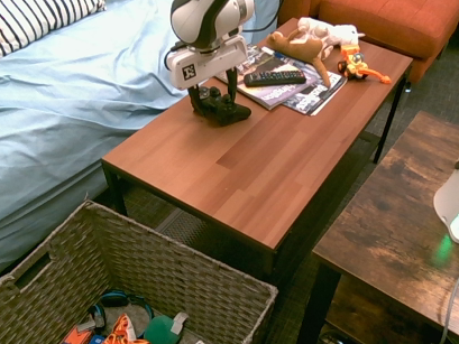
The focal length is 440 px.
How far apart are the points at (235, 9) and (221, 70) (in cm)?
21.1
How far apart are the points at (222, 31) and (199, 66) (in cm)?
17.3
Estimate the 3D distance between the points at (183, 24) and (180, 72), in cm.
17.8
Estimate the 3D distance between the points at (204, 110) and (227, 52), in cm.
14.8
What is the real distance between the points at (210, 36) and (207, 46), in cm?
2.7
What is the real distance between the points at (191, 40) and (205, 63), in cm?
18.0
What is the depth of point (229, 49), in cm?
102.1
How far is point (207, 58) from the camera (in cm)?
99.5
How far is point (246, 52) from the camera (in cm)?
104.7
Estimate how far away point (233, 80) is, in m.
1.078
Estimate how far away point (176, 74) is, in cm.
96.4
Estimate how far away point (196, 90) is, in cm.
102.6
